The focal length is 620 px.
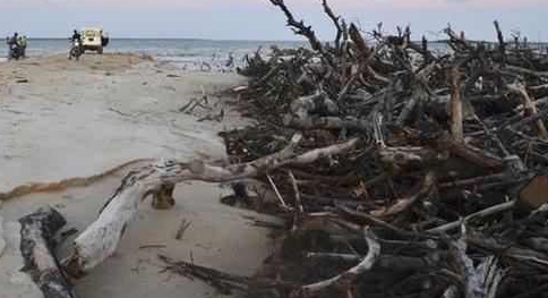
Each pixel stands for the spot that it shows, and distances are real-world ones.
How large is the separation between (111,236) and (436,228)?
170 cm

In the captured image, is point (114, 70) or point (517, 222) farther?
point (114, 70)

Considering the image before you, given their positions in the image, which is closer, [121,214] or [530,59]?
[121,214]

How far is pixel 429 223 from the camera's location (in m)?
3.23

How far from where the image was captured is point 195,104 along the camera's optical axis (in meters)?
9.98

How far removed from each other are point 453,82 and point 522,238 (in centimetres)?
97

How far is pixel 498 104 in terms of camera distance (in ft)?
16.0

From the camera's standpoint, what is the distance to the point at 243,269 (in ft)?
12.2

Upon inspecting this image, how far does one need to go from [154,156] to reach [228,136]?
1.15 meters

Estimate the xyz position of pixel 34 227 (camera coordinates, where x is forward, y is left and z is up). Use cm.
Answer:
(349, 137, -45)

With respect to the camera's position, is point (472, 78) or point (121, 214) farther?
point (472, 78)

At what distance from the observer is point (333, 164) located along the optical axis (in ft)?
13.8

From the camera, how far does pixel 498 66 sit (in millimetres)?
4895

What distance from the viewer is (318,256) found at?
312 cm

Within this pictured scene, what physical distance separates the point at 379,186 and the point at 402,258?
100 centimetres

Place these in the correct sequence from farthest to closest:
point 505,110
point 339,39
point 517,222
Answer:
point 339,39
point 505,110
point 517,222

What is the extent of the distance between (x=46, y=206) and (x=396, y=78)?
267 centimetres

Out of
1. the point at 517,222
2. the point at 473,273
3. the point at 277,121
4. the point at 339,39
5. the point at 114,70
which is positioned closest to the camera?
the point at 473,273

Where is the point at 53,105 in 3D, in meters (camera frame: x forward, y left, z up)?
(8.36, 3.05, 0.59)

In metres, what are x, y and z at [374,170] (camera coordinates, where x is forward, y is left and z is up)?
(4.08, -0.65, -0.14)

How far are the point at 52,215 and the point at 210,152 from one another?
9.28 ft

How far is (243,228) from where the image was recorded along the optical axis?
4106mm

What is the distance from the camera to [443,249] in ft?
9.46
